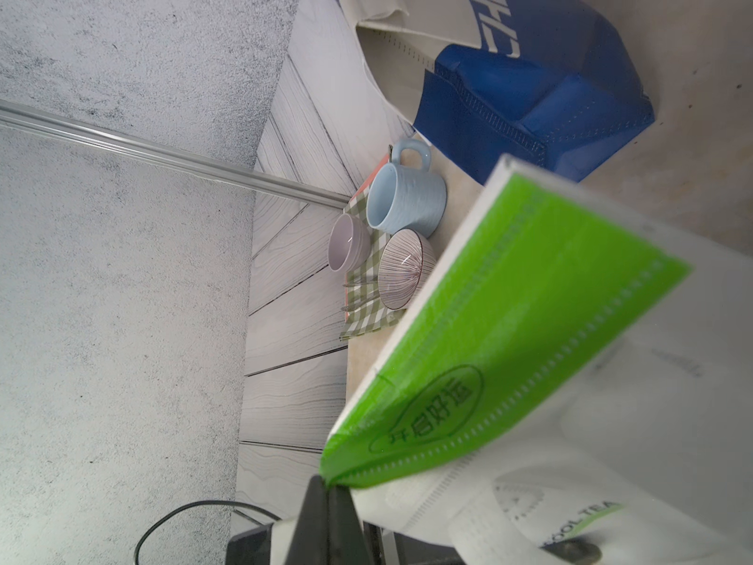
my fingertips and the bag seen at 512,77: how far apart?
About 11.0 in.

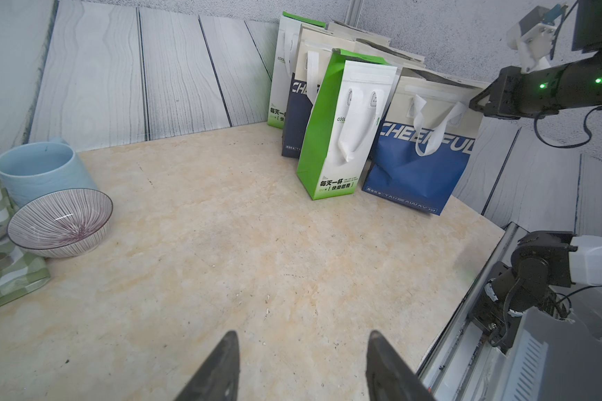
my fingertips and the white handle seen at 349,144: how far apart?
About 17.1 in.

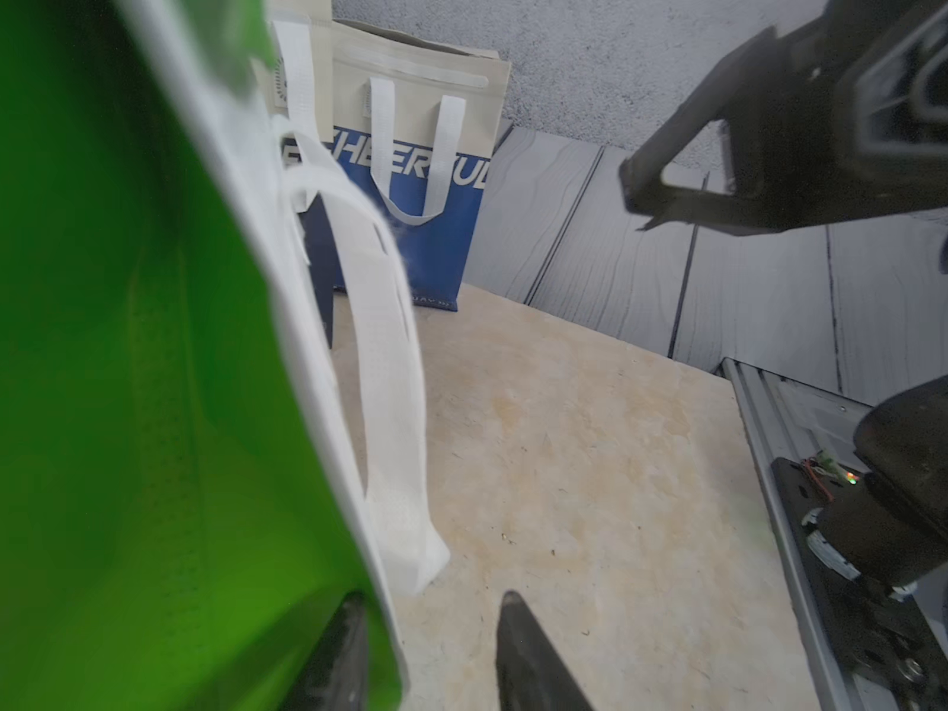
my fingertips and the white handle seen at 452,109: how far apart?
About 17.4 in.

